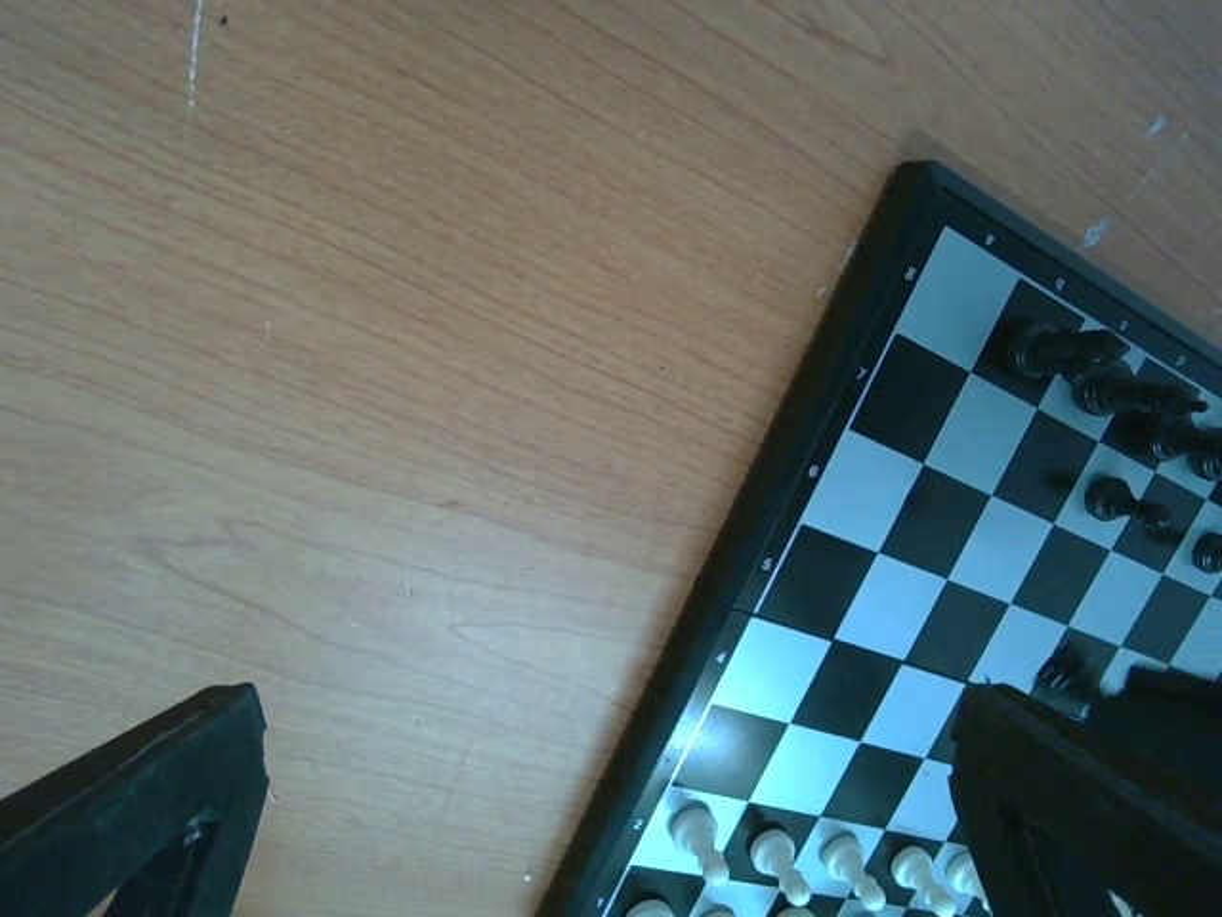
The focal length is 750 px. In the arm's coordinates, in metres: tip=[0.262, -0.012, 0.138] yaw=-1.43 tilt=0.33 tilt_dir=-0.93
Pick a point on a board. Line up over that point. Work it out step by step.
Board: pixel (909, 553)
Spot straight below the gripper: (478, 467)
Offset right in the picture ≈ 0.136 m
Offset up in the picture ≈ -0.036 m
Picture right, in the arm's axes = (cos(yaw), sin(yaw)) = (cos(-1.43), sin(-1.43)) = (0.140, -0.990)
Picture up, in the arm's axes = (-sin(yaw), cos(yaw)) = (0.990, 0.140)
Move = offset right · picture right + offset up · picture up = 0.136 · (0.140, -0.990) + (-0.036) · (0.990, 0.140) = (-0.017, -0.140) m
Goal = tip + move = (0.262, -0.012) + (-0.017, -0.140) = (0.245, -0.152) m
Length of the move = √((-0.017)² + (-0.140)²) = 0.141 m
Lined up already (within 0.02 m)? 0.141 ≥ 0.02, so no
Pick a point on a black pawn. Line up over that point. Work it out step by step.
Black pawn: pixel (1110, 497)
Spot straight below the gripper: (478, 467)
Offset right in the picture ≈ 0.210 m
Offset up in the picture ≈ -0.023 m
Picture right, in the arm's axes = (cos(yaw), sin(yaw)) = (cos(-1.43), sin(-1.43)) = (0.140, -0.990)
Picture up, in the arm's axes = (-sin(yaw), cos(yaw)) = (0.990, 0.140)
Move = offset right · picture right + offset up · picture up = 0.210 · (0.140, -0.990) + (-0.023) · (0.990, 0.140) = (0.007, -0.211) m
Goal = tip + move = (0.262, -0.012) + (0.007, -0.211) = (0.269, -0.223) m
Length of the move = √(0.007² + (-0.211)²) = 0.211 m
Lined up already (within 0.02 m)? 0.211 ≥ 0.02, so no
